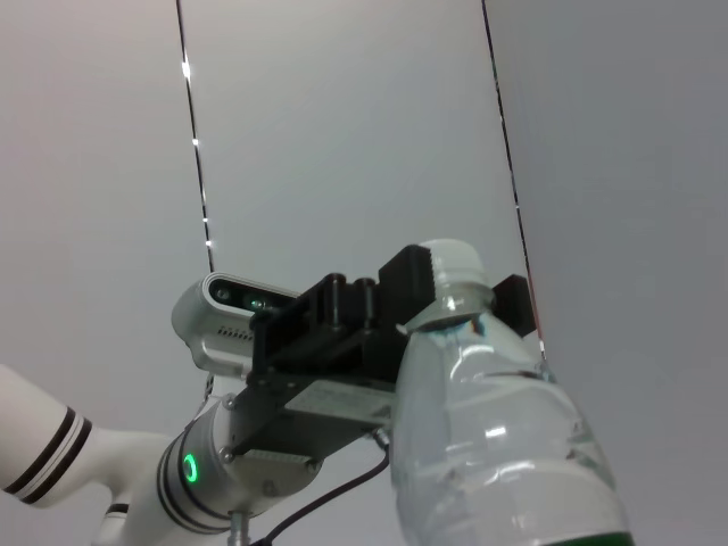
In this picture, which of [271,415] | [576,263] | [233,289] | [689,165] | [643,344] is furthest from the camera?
[576,263]

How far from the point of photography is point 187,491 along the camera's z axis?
0.398 metres

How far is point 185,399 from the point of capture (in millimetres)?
764

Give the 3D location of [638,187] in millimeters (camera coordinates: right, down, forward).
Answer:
(269, -88, 698)

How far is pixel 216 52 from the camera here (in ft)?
2.738

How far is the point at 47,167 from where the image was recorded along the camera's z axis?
75.8 centimetres

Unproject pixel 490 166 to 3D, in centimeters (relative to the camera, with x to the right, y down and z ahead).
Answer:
(15.8, -14.3, 91.2)

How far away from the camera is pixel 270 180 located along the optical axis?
2.720ft

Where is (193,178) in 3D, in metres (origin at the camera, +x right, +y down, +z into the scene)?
(-0.206, -0.112, 0.802)

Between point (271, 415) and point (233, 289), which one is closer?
point (271, 415)

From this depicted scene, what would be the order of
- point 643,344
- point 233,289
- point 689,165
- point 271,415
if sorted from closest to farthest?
point 271,415, point 233,289, point 689,165, point 643,344

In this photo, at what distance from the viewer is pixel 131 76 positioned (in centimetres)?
80.0

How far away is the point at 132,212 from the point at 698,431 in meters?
0.629

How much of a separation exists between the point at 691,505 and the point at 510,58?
56.5 cm

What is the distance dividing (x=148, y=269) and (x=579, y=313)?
497 millimetres

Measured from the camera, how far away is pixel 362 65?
883mm

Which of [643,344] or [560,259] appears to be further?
[560,259]

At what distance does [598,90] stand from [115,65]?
54.0cm

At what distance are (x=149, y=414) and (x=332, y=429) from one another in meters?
0.450

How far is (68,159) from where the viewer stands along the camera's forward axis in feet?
2.512

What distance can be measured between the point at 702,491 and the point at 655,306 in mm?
181

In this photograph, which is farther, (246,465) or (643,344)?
(643,344)

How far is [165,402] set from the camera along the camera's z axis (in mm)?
758
